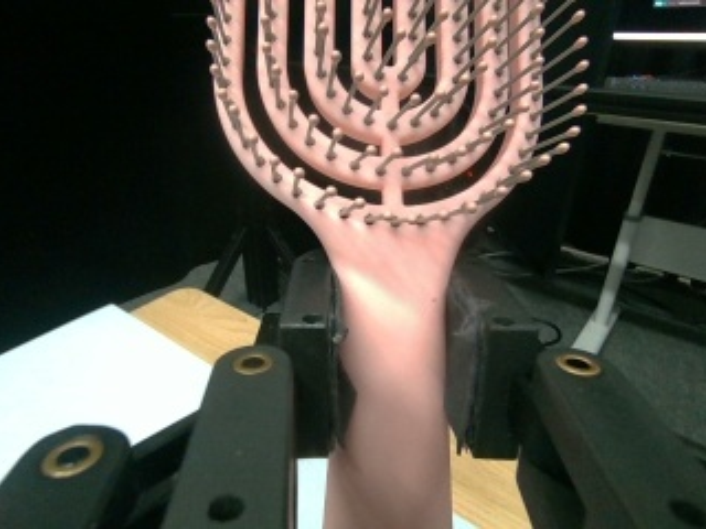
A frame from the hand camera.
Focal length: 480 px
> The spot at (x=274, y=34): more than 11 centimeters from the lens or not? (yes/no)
no
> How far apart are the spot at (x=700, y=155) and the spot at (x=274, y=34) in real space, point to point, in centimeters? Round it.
They're about 167 centimeters apart.
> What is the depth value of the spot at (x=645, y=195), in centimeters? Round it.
Depth: 134 centimeters.
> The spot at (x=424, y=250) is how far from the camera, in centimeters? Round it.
The camera is 8 centimeters from the spot at (x=424, y=250).
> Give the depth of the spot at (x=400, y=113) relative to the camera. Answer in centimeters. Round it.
Looks like 8 centimeters.
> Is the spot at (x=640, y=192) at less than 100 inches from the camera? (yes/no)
yes
